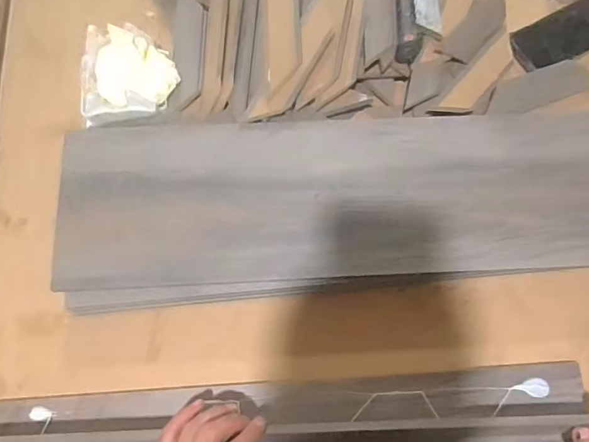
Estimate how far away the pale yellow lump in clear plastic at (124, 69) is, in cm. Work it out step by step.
Opposite edges: (127, 23), (127, 119)
Physical size: about 12.0 cm
Size in pixels = 119 - 23 = 96 px
Focal length: about 430 px
Distance = focal length * physical size / size in pixels = 430 * 12.0 / 96 = 53.8 cm
